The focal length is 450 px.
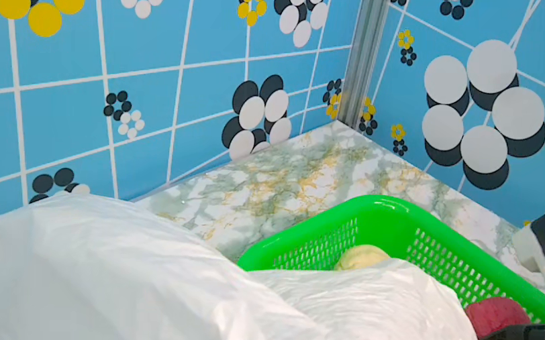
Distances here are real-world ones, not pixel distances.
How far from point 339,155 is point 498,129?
25.6 centimetres

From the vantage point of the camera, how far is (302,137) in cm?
82.2

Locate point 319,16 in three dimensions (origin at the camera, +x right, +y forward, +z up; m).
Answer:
(0.079, 0.763, 0.238)

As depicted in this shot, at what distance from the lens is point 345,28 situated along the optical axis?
2.696ft

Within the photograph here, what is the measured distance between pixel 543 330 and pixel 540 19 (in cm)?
49.9

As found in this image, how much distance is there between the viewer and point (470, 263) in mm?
478

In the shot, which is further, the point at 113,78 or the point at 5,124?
the point at 113,78

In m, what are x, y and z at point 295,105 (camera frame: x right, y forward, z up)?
(0.044, 0.824, 0.109)

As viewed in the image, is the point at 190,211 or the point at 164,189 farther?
the point at 164,189

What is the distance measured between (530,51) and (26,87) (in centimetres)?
67.6

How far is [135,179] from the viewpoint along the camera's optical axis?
2.111ft

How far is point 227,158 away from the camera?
0.76 meters

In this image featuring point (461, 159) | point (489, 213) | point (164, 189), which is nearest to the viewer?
point (164, 189)

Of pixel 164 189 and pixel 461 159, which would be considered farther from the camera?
pixel 461 159

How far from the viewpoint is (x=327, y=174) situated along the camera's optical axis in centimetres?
73.5

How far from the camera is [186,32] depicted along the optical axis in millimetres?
600

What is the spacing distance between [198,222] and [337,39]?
1.366 ft

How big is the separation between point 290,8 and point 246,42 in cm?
9.2

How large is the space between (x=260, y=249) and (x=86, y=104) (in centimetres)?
27.9

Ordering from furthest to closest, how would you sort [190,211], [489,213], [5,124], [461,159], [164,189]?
[461,159]
[489,213]
[164,189]
[190,211]
[5,124]

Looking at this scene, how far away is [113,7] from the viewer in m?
0.52

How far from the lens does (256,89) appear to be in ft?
2.41

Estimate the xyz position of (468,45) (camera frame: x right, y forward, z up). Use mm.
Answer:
(315, 737, 185)
